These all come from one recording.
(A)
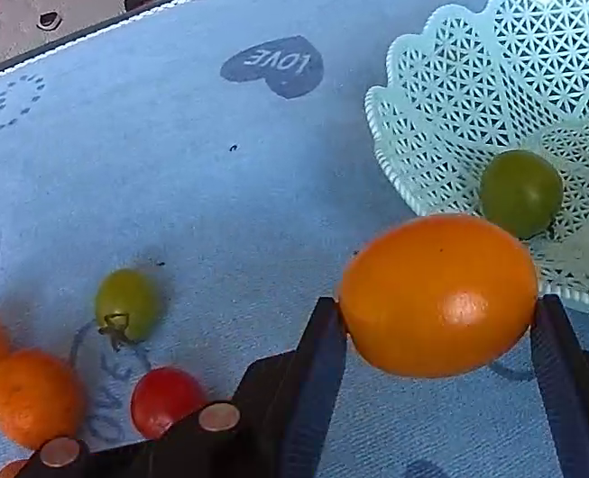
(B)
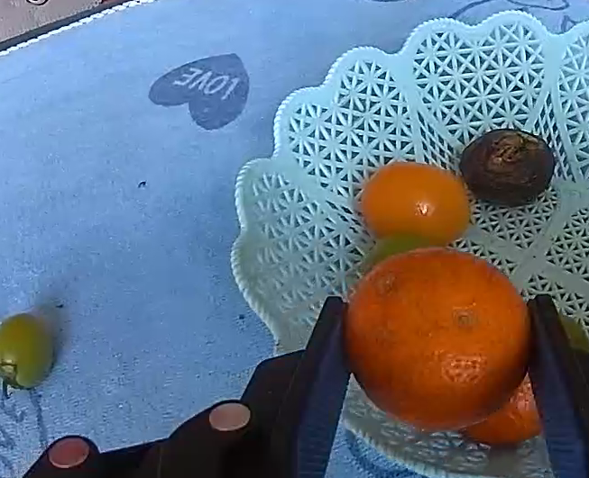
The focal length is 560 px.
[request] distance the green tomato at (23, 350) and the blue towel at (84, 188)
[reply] 4.2 inches
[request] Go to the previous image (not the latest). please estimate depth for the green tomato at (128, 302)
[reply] 8.4 inches
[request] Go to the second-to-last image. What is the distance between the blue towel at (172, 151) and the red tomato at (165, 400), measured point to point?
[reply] 6.2 inches
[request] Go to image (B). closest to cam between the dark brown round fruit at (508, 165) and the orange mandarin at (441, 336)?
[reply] the orange mandarin
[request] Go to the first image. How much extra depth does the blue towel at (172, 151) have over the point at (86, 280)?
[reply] 1.9 inches
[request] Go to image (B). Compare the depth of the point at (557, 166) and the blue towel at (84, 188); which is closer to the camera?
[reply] the point at (557, 166)
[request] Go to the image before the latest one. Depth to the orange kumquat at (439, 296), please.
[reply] 4.1 inches
